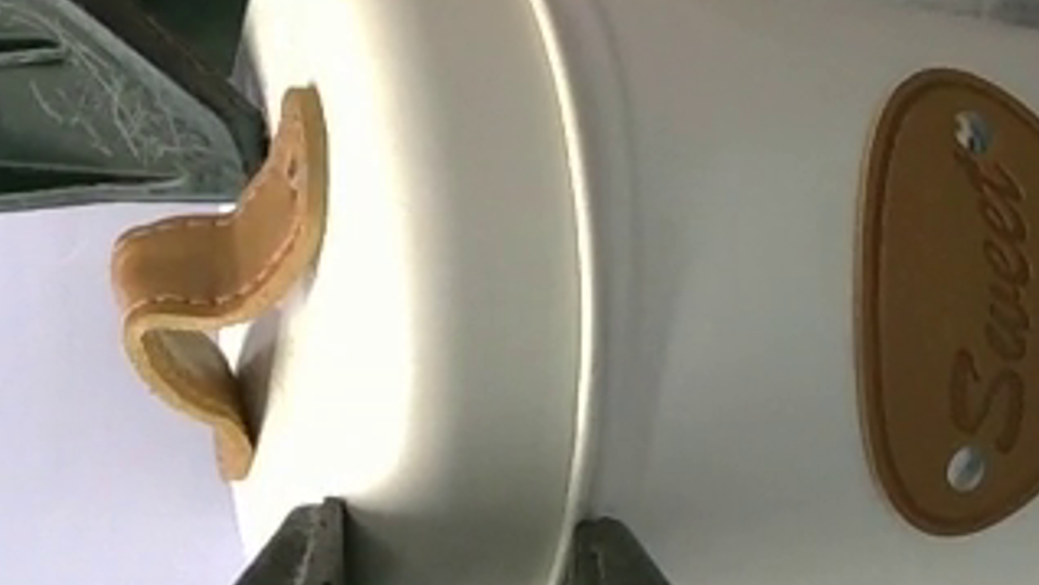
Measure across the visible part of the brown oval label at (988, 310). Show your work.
Real span ≈ 5.5 cm
Opposite edges: (988, 83), (988, 524)
Apparent span = 524 − 83 = 441 px
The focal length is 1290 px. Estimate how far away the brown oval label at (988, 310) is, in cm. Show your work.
Distance = focal length × real span ÷ apparent span = 1290 × 5.5 ÷ 441 = 16.1 cm
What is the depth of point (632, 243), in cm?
13.4
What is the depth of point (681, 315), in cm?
13.7
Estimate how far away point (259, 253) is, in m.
0.151
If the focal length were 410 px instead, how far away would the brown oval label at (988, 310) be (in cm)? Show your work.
Distance = focal length × real span ÷ apparent span = 410 × 5.5 ÷ 441 = 5.1 cm
